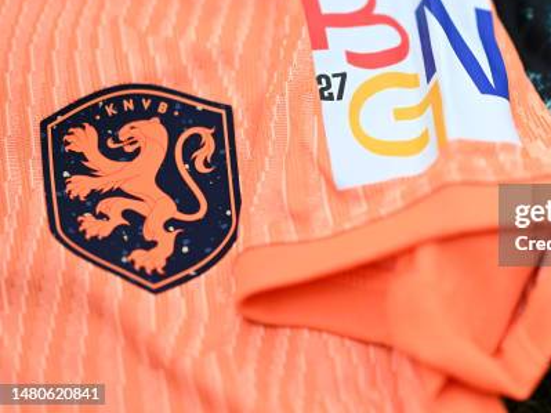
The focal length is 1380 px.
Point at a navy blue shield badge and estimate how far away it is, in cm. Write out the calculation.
Location: (144, 181)
Edges: (66, 107), (218, 258)
Size in pixels = sqrt((218 - 66)^2 + (258 - 107)^2) = 214 px
Actual size: about 7.5 cm
Depth = focal length * actual size / size in pixels = 1380 * 7.5 / 214 = 48.4 cm
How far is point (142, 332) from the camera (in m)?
0.456
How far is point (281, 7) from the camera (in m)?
0.515
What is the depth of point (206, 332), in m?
0.459
